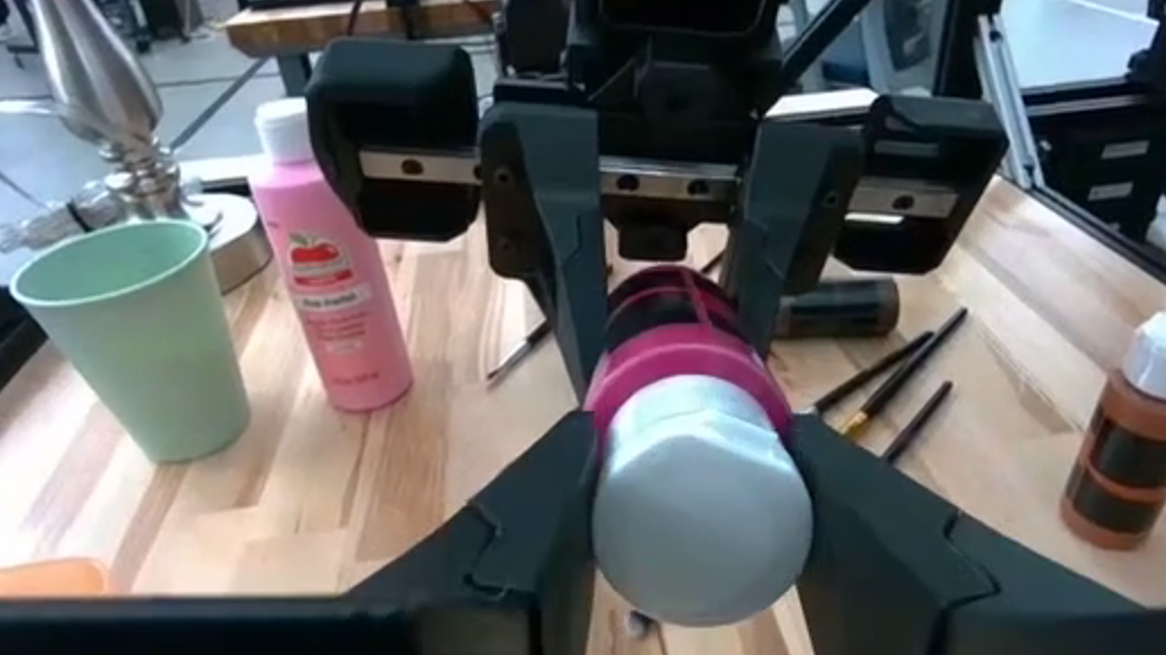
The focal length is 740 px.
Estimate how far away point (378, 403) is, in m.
0.405
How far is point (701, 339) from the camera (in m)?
0.114
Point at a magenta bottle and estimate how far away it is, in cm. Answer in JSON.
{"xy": [328, 254], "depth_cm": 35.2}
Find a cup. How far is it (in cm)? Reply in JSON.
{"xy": [186, 407], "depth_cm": 36.5}
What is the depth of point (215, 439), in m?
0.383
